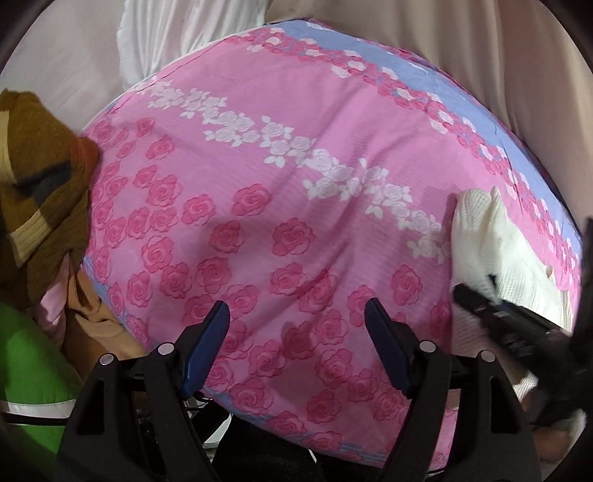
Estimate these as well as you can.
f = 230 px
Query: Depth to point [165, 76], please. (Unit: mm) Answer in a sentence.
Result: In this image, the depth of point [165, 76] is roughly 289 mm.
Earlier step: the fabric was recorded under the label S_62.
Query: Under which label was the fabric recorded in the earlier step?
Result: S_62
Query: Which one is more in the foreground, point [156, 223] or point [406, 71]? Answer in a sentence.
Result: In the comparison between point [156, 223] and point [406, 71], the closer to the camera is point [156, 223].
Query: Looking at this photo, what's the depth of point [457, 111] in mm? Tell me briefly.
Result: Point [457, 111] is at a depth of 330 mm.
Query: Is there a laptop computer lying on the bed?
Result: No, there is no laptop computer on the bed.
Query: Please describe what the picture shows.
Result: The picture shows a bed covered with a pink and blue floral fabric, with black gripper parts in the foreground, a bundle of brown cloth at the left and a white cloth at the right.
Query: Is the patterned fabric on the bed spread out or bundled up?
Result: Spread out
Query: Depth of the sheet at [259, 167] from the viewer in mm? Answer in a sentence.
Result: The sheet at [259, 167] lies at roughly 231 mm from the camera.
